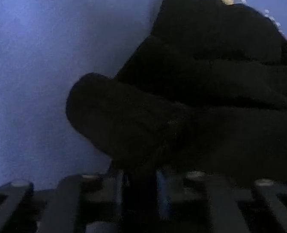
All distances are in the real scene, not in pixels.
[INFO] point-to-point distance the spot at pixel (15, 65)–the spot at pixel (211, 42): 14.9 centimetres.
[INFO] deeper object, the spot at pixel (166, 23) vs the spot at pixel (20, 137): The spot at pixel (166, 23).
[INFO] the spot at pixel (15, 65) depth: 18.8 centimetres.
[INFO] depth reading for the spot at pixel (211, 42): 24.4 centimetres.
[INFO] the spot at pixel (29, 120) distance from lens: 18.2 centimetres.
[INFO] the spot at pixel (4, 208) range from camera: 7.8 centimetres.
